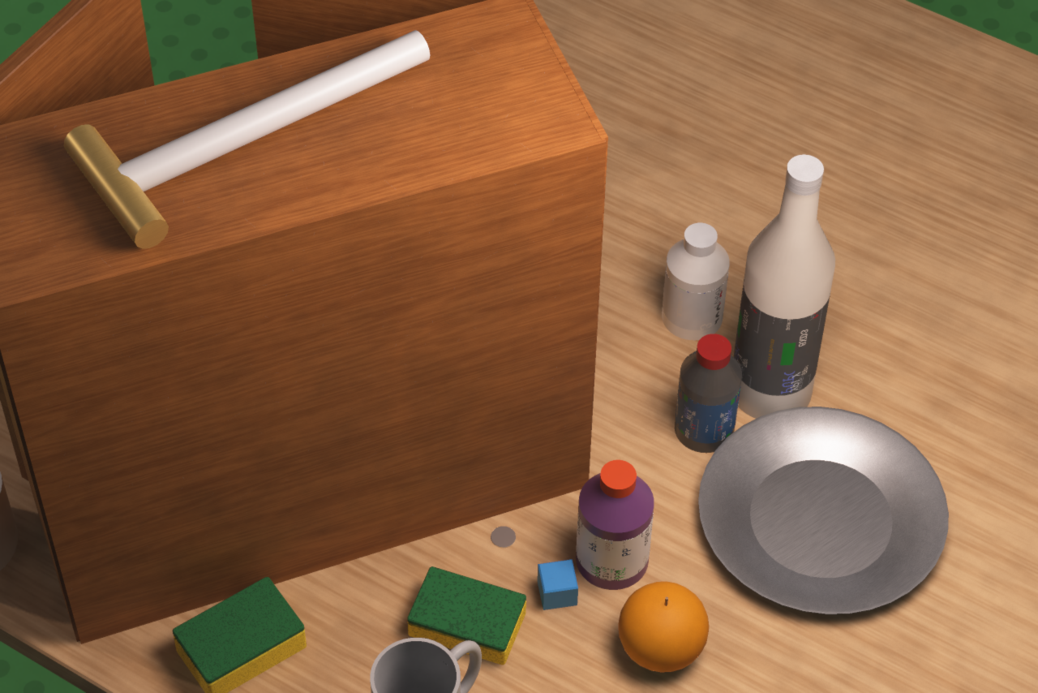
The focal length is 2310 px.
> I'd like the distance from the camera to the sponge at (467, 613). (Unit: m) Leave out the unit.
1.95
> Measure the straight-line distance from the sponge at (467, 613) to the coin at (503, 536). (Unit: m) Leave out the unit.
0.10
> How long would a straight line from the hammer at (225, 135) to the bottle at (614, 527) be? (Unit: m) Leave out the unit.
0.49
> Tell me: the hammer at (225, 135) or the coin at (503, 536), which is nearer the camera?
hammer
> Can you tell if the bottle at (614, 527) is more than 1 m away from the camera?
Yes.
> How much distance separates the camera from pixel (297, 486)? (Unit: m) Leave out the unit.
1.90
> Does the camera see pixel (182, 67) at a greater distance than pixel (215, 253)?
Yes.
> Along the viewing direction, how far away is pixel (195, 105)? (Unit: m) Leave out the unit.
1.73
